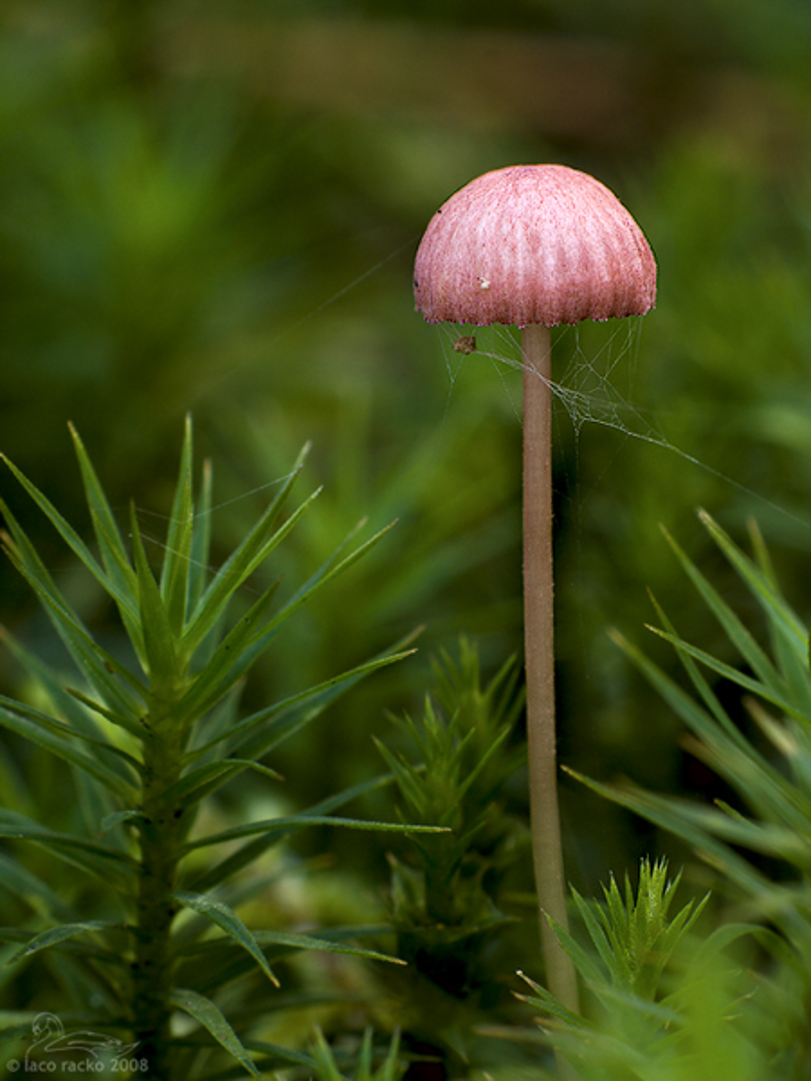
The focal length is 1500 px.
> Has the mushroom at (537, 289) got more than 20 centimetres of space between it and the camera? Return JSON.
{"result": false}
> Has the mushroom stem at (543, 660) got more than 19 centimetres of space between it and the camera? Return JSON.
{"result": false}
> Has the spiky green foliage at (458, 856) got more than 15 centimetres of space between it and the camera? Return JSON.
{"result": false}
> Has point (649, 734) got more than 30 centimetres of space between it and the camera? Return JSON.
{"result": false}
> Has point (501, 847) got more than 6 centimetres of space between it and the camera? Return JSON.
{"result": true}
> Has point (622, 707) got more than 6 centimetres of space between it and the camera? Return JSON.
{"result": true}
